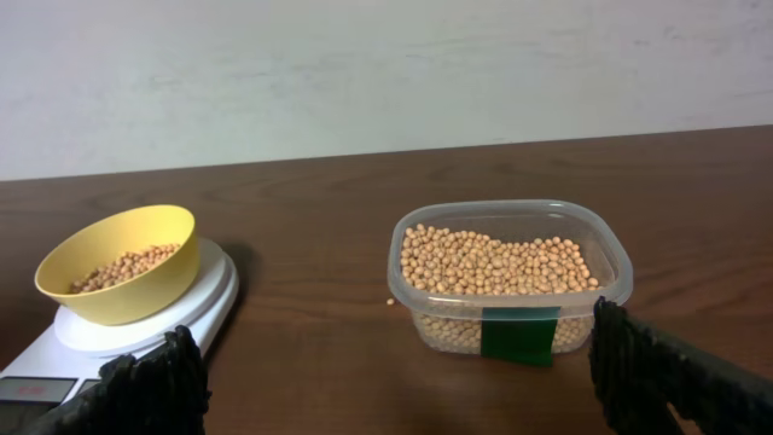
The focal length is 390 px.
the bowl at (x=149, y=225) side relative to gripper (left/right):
left
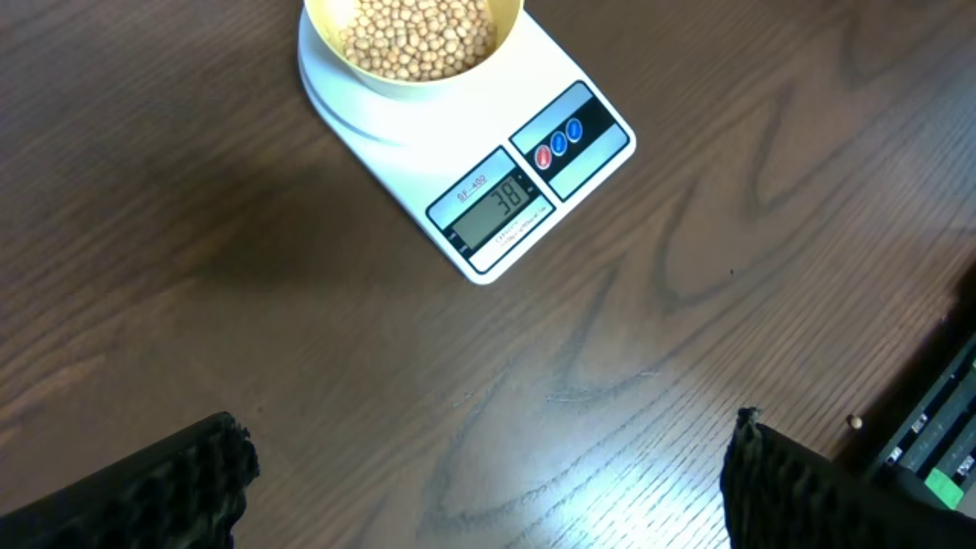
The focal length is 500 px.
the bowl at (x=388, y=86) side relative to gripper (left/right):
left
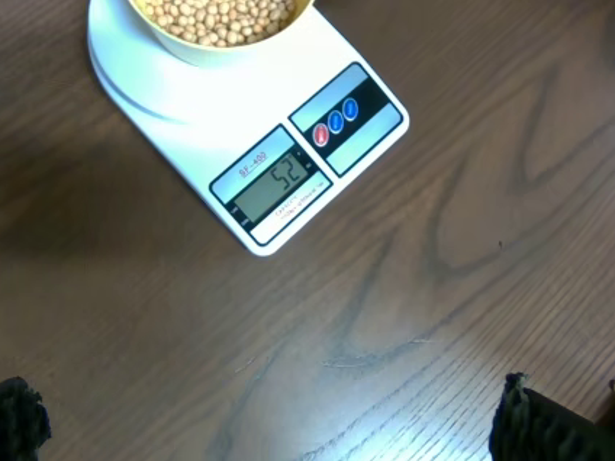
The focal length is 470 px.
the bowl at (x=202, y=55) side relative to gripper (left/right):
left
